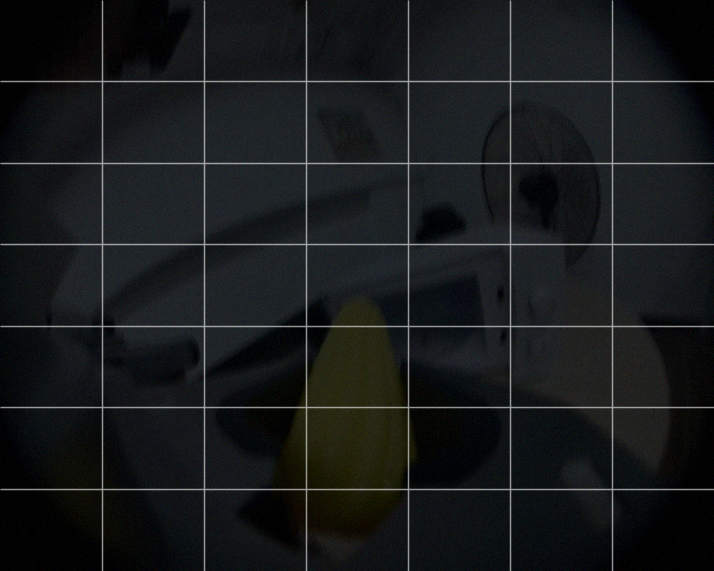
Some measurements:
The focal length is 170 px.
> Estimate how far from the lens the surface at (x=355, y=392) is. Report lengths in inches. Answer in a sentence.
I'd estimate 2.6 inches.
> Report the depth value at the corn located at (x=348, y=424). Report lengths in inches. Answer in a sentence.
I'd estimate 2.2 inches.
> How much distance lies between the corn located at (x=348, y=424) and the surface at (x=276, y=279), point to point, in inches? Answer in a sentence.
It comes to 45.4 inches.
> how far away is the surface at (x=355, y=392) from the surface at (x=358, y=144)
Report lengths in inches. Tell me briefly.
Straight line: 62.9 inches.
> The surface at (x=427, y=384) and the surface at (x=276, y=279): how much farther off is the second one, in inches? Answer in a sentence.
It's 39.6 inches farther away.
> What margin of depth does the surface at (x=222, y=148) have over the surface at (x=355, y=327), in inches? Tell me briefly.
25.1 inches behind.
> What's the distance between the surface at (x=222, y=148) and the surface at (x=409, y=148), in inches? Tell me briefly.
Just about 60.9 inches.
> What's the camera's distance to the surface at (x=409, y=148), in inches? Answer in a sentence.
That's 52.3 inches.
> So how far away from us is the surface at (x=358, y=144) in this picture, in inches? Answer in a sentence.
I'd estimate 45.6 inches.
